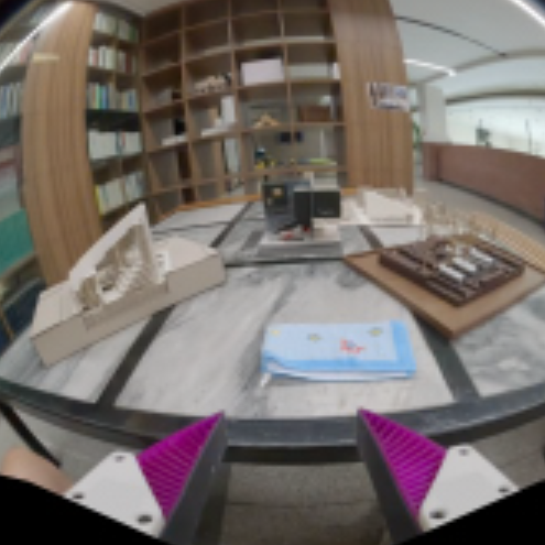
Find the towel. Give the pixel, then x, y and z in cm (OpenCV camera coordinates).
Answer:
[341, 351], at (11.4, 12.9, 45.2)

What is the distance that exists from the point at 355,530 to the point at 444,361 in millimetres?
490

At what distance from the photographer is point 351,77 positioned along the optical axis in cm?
238.2

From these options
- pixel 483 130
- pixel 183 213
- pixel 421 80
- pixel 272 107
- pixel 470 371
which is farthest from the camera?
pixel 421 80

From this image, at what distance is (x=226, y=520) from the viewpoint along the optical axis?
537 mm

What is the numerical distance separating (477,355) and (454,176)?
6883 millimetres

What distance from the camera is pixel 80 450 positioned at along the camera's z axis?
790 mm

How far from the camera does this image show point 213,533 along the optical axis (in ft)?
1.633

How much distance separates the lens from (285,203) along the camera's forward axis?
1.095 metres

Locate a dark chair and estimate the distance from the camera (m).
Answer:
(302,199), 0.939 m

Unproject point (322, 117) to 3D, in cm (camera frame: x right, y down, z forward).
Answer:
(55.7, -185.3, 303.2)

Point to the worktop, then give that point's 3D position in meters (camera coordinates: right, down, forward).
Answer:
[196,348], at (-0.147, 0.142, 0.528)

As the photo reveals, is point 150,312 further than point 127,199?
No

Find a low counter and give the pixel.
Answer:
(526, 183)

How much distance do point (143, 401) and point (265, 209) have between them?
2.839ft

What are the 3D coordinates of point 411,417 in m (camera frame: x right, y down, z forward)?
(0.188, 0.192, 0.322)

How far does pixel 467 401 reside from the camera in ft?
1.050

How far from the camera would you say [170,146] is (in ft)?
9.647

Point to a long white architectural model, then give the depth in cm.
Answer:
[120, 275], 67.7 cm

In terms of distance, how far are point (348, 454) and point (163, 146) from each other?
334.2cm

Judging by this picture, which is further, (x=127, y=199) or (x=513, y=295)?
(x=127, y=199)

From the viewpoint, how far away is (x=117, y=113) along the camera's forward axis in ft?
7.581
